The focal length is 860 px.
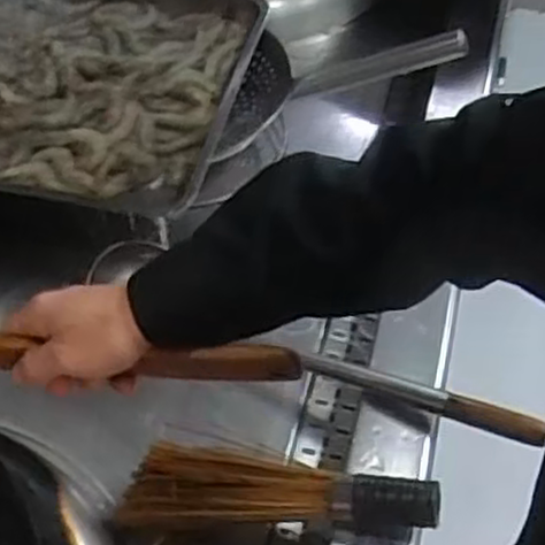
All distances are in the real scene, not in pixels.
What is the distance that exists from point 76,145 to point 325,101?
318 mm

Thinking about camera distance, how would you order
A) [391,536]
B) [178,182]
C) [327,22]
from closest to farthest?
[391,536] < [178,182] < [327,22]

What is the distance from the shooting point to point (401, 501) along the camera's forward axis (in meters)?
0.753

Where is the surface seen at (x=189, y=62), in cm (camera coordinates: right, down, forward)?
(-10.3, -26.1, 107.7)

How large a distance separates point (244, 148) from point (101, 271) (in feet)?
0.876

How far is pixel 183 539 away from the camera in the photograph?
2.813 feet

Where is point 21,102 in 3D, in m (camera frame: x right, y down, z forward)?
(-0.301, -0.204, 1.052)

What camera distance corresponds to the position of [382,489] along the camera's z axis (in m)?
0.757

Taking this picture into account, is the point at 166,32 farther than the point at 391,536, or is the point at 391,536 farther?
the point at 166,32

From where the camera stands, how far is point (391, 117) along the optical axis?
1.162 m

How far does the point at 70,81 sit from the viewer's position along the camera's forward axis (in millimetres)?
1079

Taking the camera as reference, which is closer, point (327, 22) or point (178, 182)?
point (178, 182)

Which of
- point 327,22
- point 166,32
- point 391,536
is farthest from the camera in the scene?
point 327,22

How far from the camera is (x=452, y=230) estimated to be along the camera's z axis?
19.88 inches

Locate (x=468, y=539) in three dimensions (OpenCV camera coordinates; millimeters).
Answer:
(329, 448, 1430)

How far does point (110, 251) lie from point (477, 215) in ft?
1.759

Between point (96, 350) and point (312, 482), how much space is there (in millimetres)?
295

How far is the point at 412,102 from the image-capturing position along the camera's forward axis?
45.37 inches

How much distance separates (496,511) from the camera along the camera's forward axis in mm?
1422

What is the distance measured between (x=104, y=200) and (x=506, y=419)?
1.595 feet

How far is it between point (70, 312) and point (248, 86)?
634mm

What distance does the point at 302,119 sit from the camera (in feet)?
3.695

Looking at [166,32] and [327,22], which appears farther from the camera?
[327,22]
